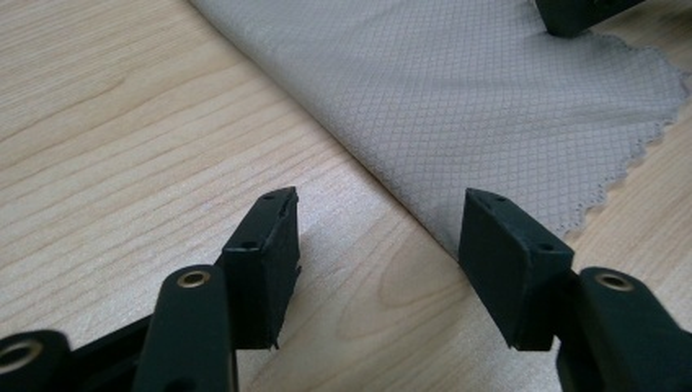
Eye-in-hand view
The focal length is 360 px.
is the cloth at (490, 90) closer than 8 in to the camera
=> Yes
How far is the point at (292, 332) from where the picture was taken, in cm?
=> Roughly 9.8 cm
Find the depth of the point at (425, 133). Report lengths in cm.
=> Roughly 11.3 cm
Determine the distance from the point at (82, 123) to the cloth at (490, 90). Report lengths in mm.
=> Roughly 152 mm
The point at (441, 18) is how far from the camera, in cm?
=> Roughly 15.9 cm
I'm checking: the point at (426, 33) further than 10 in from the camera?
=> No
